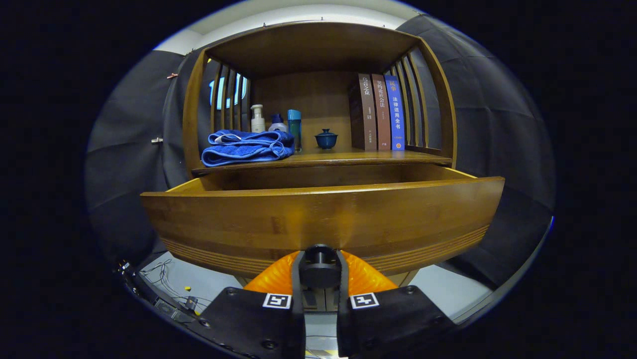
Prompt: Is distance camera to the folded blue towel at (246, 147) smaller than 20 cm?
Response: No

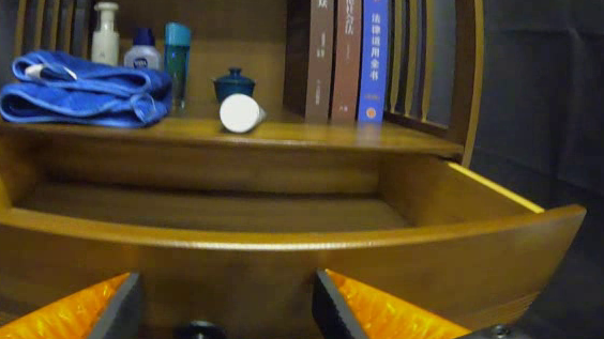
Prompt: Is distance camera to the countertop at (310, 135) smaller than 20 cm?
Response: No

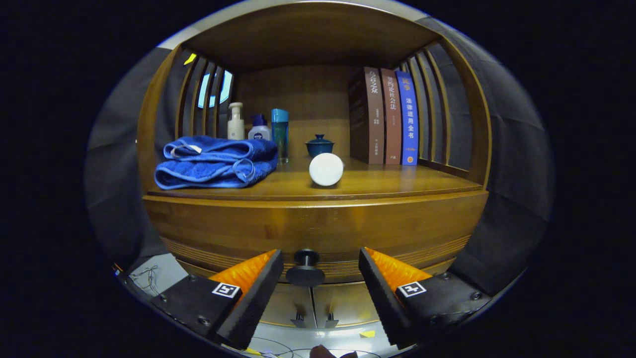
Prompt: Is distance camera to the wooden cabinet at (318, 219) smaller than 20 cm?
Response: Yes

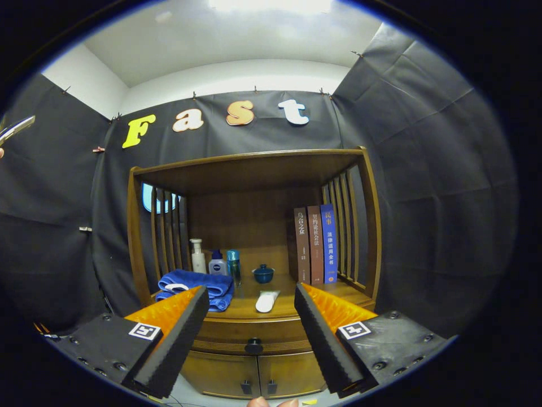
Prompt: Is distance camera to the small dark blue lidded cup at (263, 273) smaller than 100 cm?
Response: Yes

